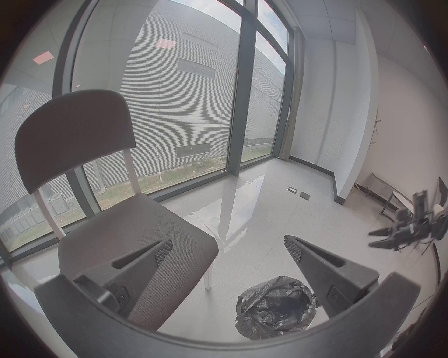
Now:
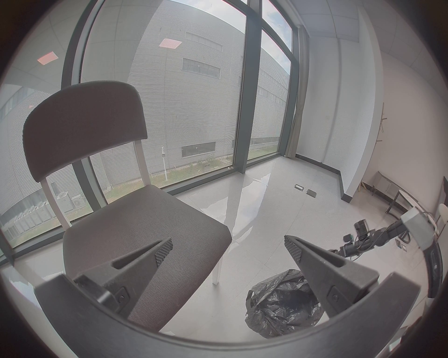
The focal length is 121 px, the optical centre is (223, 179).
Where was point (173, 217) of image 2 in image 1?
[163, 227]
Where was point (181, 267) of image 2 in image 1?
[171, 279]
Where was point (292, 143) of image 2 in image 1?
[286, 145]
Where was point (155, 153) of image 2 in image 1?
[149, 153]
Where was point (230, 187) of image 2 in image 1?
[223, 190]
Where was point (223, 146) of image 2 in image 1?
[218, 147]
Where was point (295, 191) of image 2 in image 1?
[289, 193]
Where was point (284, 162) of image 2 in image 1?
[278, 164]
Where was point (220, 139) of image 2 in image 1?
[215, 140]
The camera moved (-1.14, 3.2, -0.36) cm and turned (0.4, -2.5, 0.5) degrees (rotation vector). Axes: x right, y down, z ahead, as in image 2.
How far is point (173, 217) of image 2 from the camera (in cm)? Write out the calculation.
In image 1: (163, 227)
Lens distortion: too large to triangulate
Depth by eye ≈ 29.3 cm
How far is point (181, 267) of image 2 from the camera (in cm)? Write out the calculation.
In image 1: (171, 279)
Lens distortion: too large to triangulate
Depth by eye ≈ 18.6 cm
